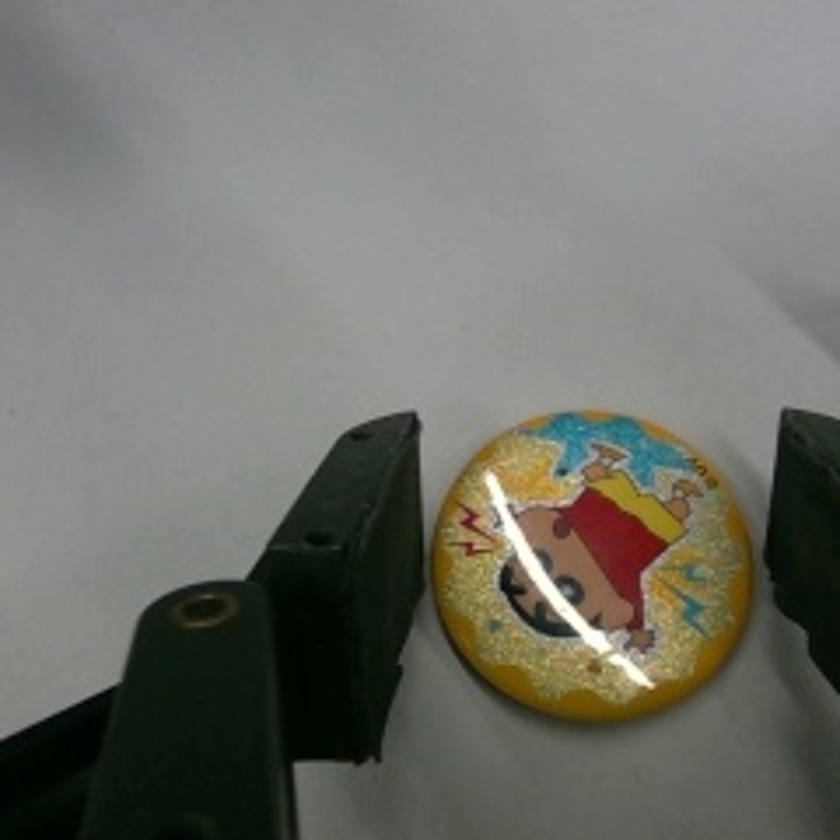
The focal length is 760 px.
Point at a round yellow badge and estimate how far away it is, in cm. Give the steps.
Pixel: (589, 537)
Opposite edges: (435, 567), (750, 567)
Size in the image = 750 - 435 = 315 px
Physical size: about 4.2 cm
Depth = focal length * physical size / size in the image = 760 * 4.2 / 315 = 10.1 cm
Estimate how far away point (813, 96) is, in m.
0.151
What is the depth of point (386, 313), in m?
0.130
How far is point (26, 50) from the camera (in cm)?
16.6
